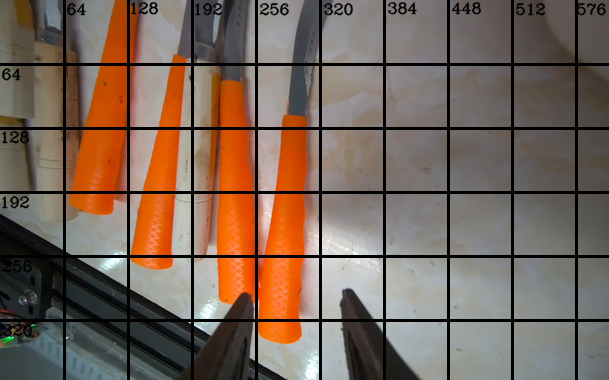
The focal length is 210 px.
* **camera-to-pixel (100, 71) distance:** 15 cm.
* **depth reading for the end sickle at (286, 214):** 14 cm.
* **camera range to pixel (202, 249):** 16 cm.
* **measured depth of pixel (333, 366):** 17 cm.
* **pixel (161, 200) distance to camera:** 15 cm.
